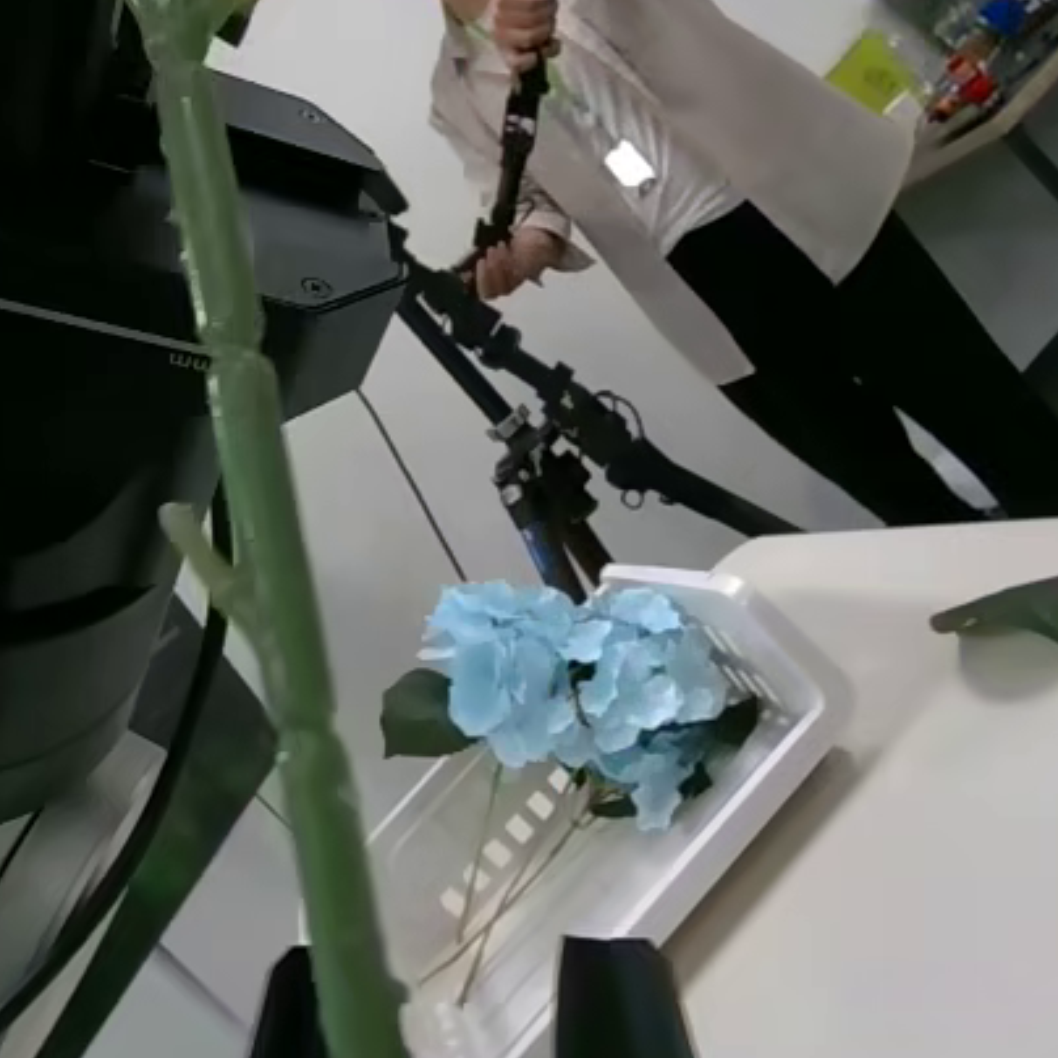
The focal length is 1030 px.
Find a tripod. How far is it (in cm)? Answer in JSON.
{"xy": [543, 477], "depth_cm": 121.5}
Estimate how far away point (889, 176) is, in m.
1.425
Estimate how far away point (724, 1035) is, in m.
0.502
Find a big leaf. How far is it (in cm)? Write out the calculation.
Location: (417, 711)
Edge pixels: (409, 671), (430, 757)
Apparent size = √((430 − 409)² + (757 − 671)²) = 89 px
Physical size ≈ 6.3 cm
Distance from the camera = focal length × physical size / apparent size = 1030 × 6.3 / 89 = 72.9 cm
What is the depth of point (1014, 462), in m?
1.533
